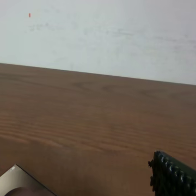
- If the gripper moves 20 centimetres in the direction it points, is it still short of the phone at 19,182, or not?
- No
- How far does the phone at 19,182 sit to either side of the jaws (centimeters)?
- Left by 8.0 centimetres
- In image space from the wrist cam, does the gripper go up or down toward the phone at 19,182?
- Down
